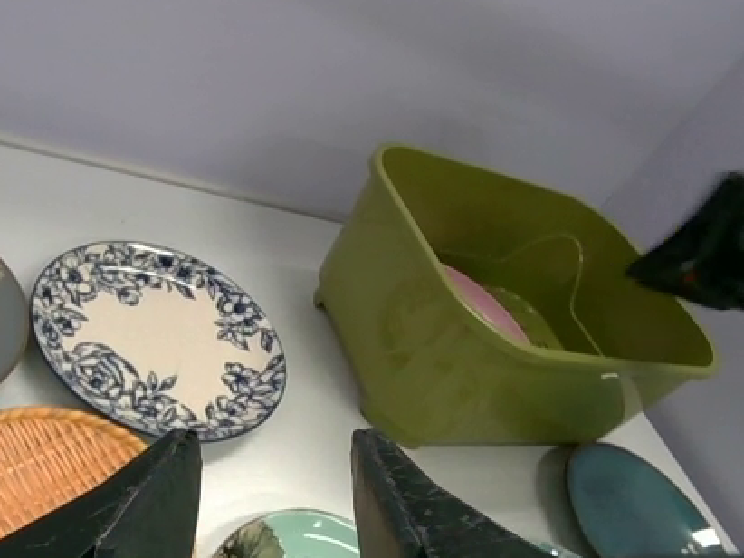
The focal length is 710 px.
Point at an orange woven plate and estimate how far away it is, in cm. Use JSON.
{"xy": [15, 462], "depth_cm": 44.9}
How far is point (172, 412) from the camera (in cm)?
54.4
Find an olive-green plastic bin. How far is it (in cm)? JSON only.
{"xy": [442, 375], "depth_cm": 58.2}
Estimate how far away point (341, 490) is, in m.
0.585
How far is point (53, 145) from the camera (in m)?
0.717
